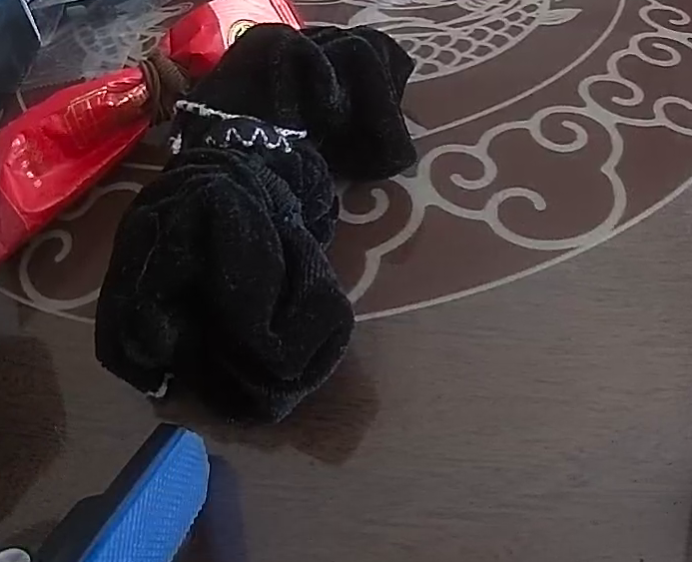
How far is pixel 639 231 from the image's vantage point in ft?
0.448

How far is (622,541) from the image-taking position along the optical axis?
0.100m

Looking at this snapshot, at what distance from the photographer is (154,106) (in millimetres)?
166

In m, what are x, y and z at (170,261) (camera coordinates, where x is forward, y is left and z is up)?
(0.103, 0.030, 0.003)

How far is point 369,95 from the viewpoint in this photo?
5.42 inches

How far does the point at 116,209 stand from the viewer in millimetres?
168

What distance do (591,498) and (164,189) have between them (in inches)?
3.97

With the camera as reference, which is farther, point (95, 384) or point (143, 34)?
point (143, 34)

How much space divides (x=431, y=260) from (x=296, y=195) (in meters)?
0.037

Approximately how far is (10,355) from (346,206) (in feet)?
0.323

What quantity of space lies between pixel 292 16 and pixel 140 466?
0.146 m

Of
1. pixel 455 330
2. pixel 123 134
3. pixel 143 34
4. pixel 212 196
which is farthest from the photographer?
pixel 143 34

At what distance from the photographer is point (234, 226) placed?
10.5cm

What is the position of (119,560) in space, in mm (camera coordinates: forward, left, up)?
(83, 36, -42)

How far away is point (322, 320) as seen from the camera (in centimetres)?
10.9

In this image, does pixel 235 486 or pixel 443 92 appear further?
pixel 443 92

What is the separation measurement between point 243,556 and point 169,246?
2.38 inches

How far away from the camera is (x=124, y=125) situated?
165 millimetres

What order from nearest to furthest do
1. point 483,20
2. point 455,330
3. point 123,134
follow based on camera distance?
point 455,330 < point 123,134 < point 483,20

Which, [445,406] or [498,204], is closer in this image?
[445,406]

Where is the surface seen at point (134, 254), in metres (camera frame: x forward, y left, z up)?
(0.108, 0.039, 0.005)

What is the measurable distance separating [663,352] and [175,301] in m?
0.099

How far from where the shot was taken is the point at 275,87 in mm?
128
